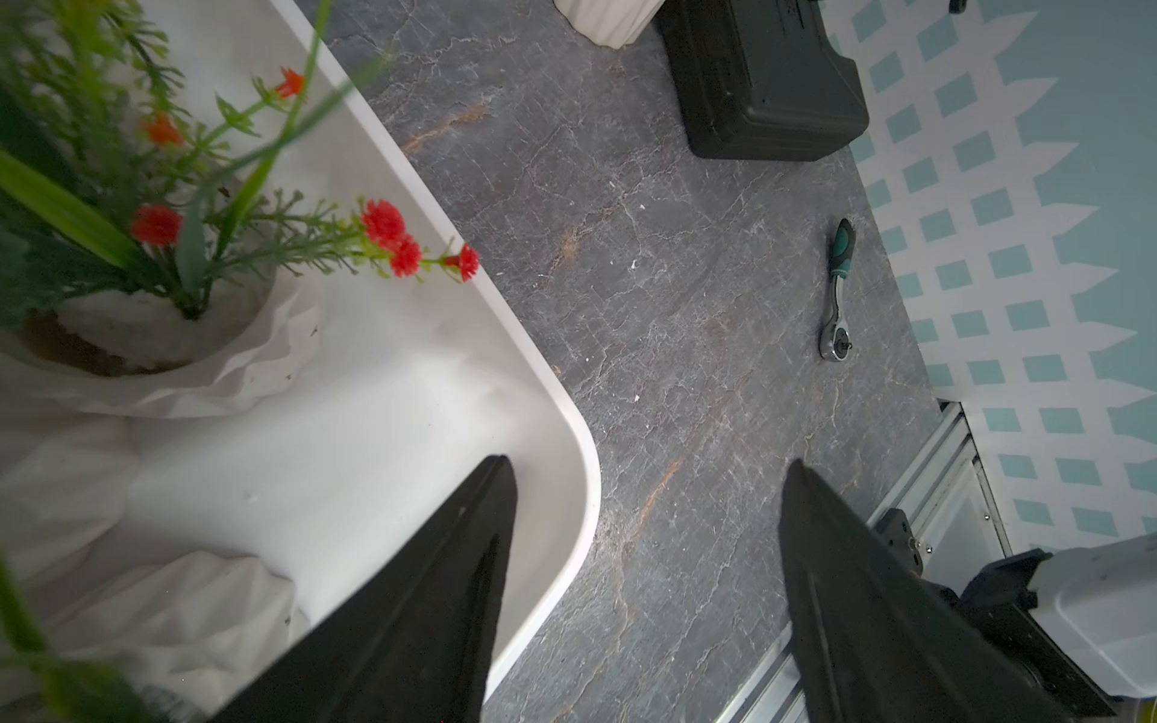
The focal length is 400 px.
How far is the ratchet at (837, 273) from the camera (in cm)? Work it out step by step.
Physical span ≈ 14.8 cm
Edge pixels: (835, 361), (839, 221)
Span in pixels = sqrt((839 - 835)^2 + (361 - 221)^2) = 140 px
Distance from the camera = focal length * physical span / span in pixels = 400 * 14.8 / 140 = 42.3 cm
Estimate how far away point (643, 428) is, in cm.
28.7
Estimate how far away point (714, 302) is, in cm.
33.0
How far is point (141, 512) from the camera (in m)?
0.15
